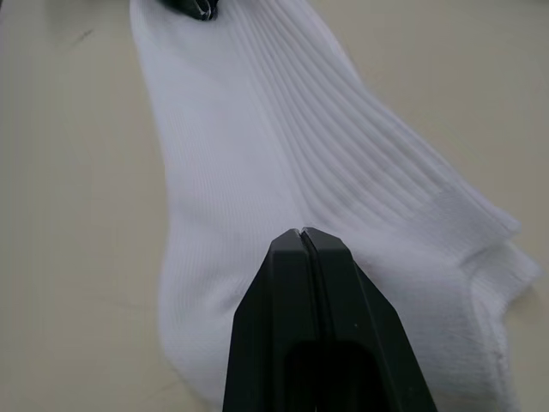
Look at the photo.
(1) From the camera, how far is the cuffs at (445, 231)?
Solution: Roughly 9.0 centimeters.
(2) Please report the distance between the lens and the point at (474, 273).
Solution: Roughly 8.4 centimeters from the viewpoint.
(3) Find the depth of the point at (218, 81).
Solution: Close to 14.4 centimeters.
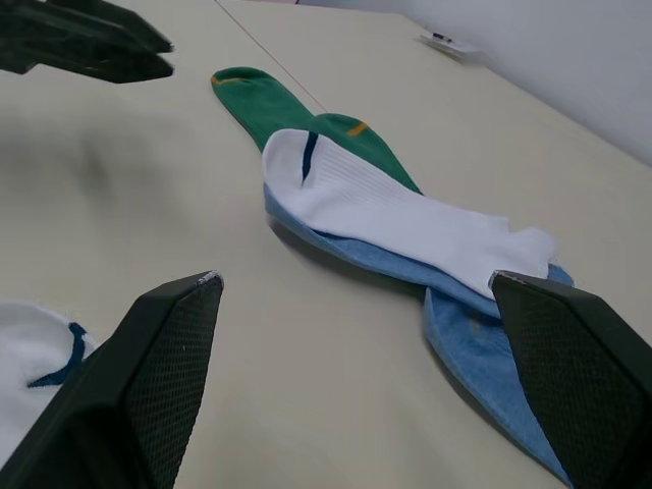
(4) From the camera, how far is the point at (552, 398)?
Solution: Roughly 7.7 centimeters.
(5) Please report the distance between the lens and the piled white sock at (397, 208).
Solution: Roughly 29.9 centimeters from the viewpoint.
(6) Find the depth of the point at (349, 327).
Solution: Close to 22.7 centimeters.
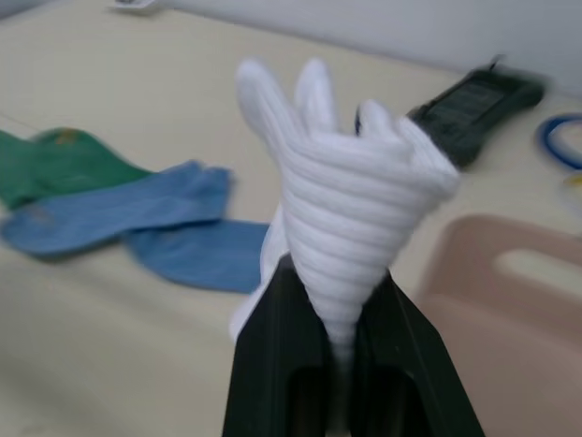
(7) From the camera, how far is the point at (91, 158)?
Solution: Roughly 37.8 centimeters.
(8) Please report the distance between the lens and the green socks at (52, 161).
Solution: Roughly 36.9 centimeters from the viewpoint.
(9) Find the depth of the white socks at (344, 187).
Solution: Close to 5.9 centimeters.
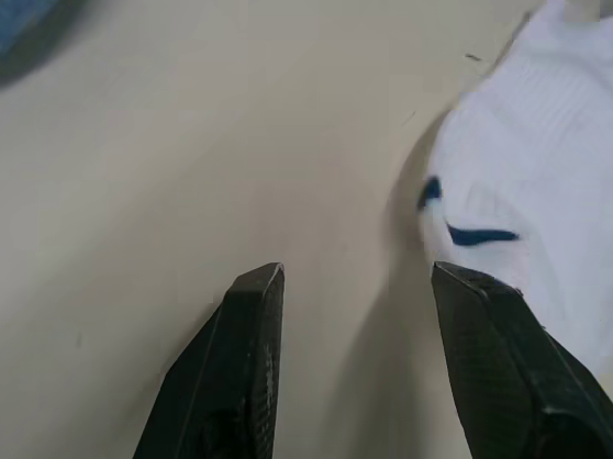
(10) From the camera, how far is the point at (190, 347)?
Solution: Roughly 6.7 centimeters.
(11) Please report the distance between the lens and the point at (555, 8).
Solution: Roughly 23.0 centimeters from the viewpoint.
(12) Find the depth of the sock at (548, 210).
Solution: Close to 15.0 centimeters.
